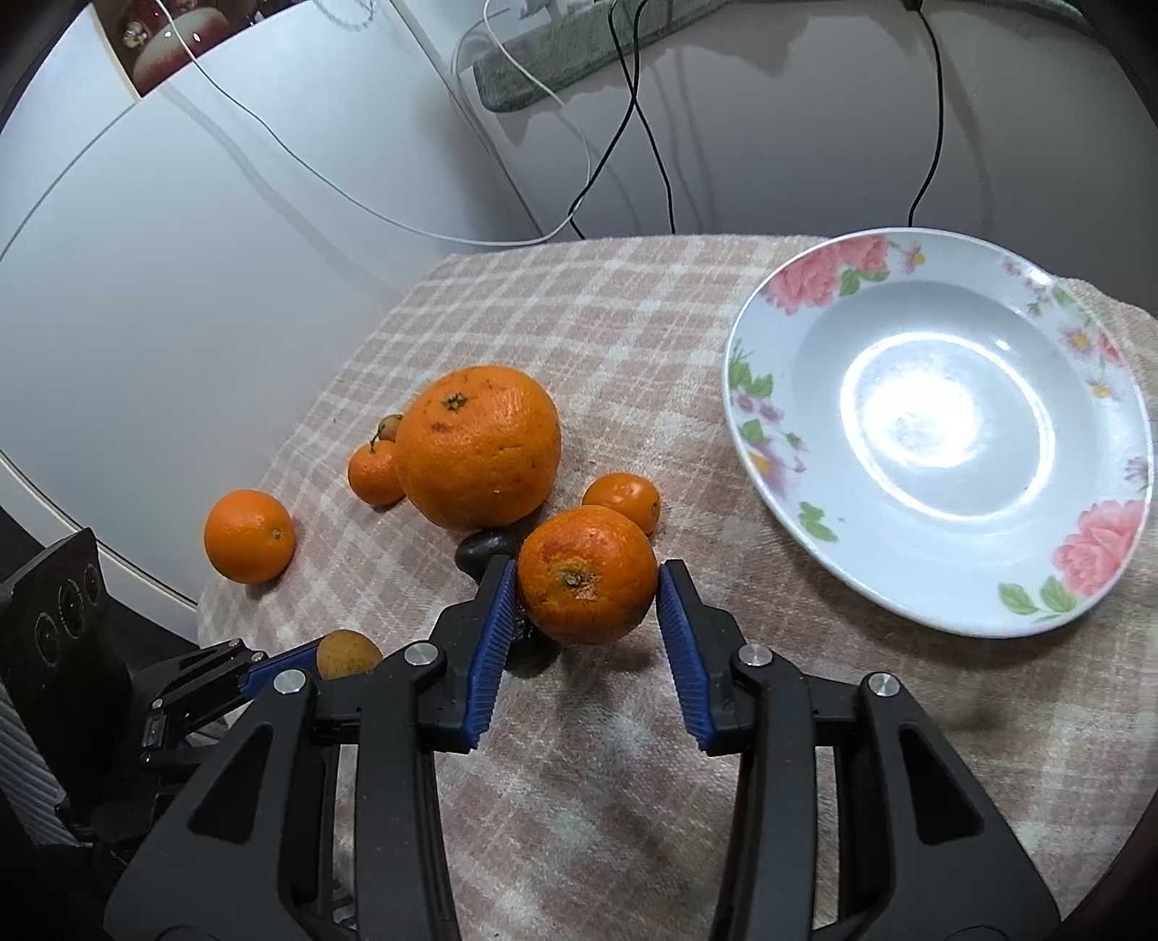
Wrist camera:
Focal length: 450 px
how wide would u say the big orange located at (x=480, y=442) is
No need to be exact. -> My estimate is 7 cm.
